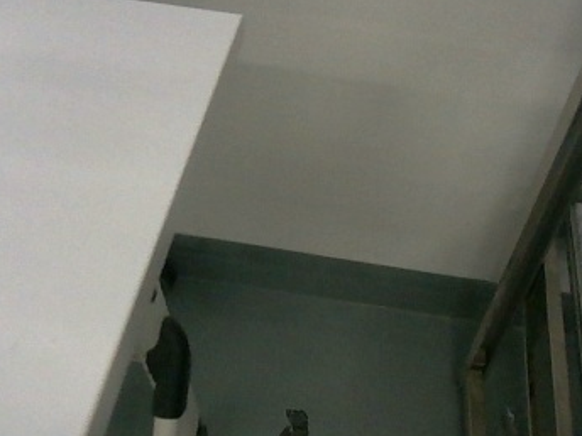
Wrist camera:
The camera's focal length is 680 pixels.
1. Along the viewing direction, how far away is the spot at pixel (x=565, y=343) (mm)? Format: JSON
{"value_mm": 943}
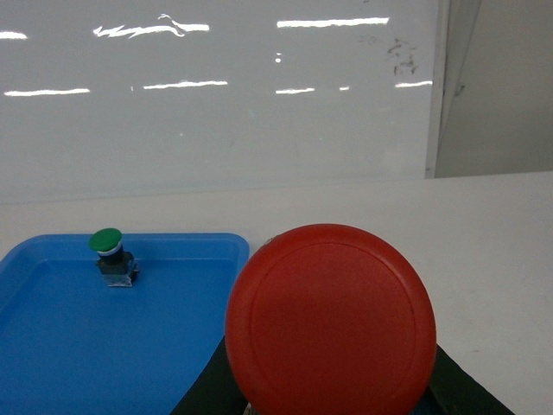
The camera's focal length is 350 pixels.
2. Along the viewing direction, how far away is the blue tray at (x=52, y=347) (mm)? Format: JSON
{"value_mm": 385}
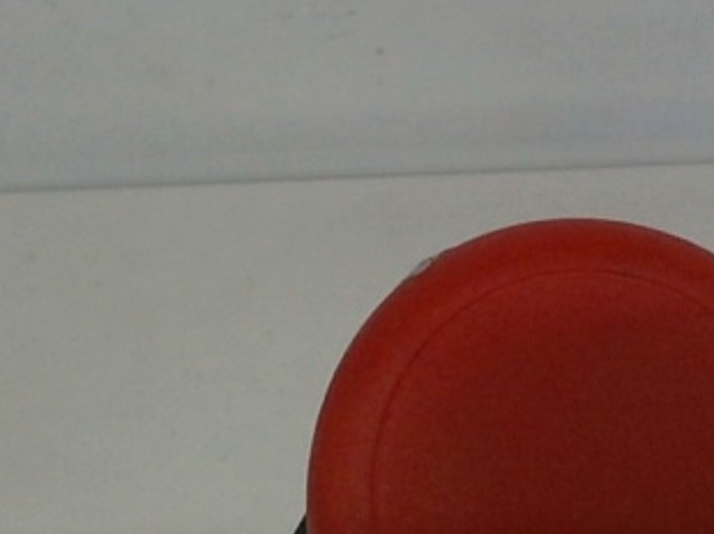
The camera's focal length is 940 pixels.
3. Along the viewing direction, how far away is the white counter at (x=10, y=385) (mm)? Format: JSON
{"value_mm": 449}
